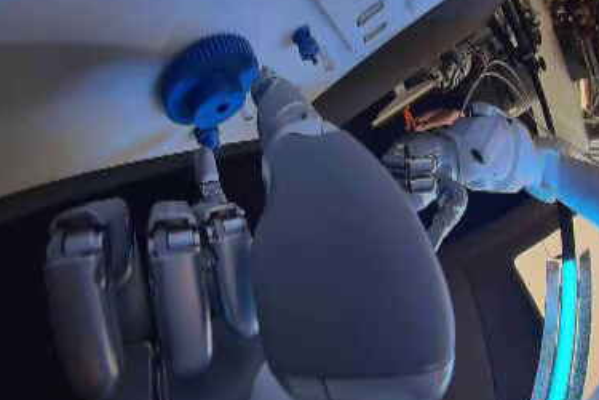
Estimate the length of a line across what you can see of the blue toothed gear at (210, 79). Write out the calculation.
Physical size ≈ 5.8 cm
Edges: (171, 119), (248, 42)
Size in pixels = √((248 − 171)² + (119 − 42)²) = 109 px
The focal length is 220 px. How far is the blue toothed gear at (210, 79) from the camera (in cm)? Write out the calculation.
Distance = focal length × physical size / size in pixels = 220 × 5.8 / 109 = 11.7 cm
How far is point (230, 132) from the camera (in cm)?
23.4
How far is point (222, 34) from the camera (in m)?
0.103
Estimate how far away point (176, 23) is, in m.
0.081
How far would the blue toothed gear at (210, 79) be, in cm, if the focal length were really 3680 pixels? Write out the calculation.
Distance = focal length × physical size / size in pixels = 3680 × 5.8 / 109 = 195.8 cm
